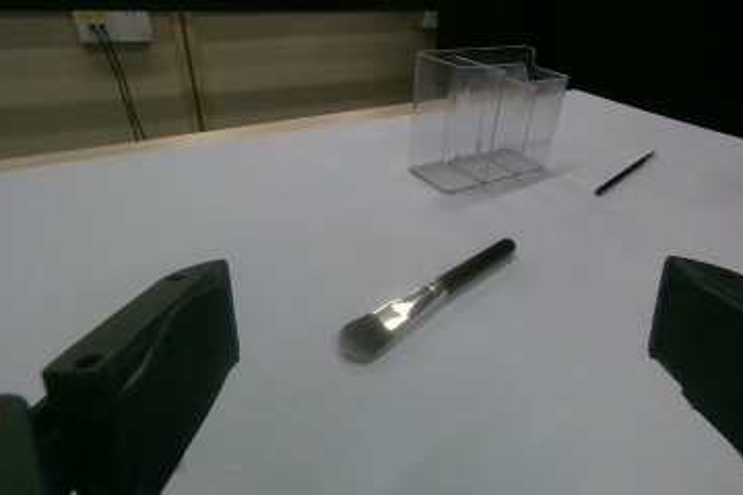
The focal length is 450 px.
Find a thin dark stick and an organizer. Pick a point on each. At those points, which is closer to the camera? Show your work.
Thin dark stick: pixel (622, 176), depth ≈ 41.9 cm
Organizer: pixel (488, 97), depth ≈ 34.0 cm
Comparison: 34.0 < 41.9
Closer: organizer
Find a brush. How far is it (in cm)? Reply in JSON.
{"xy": [374, 331], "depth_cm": 22.1}
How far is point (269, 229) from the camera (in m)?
0.307
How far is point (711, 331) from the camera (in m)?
0.065
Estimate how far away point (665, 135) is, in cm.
53.9
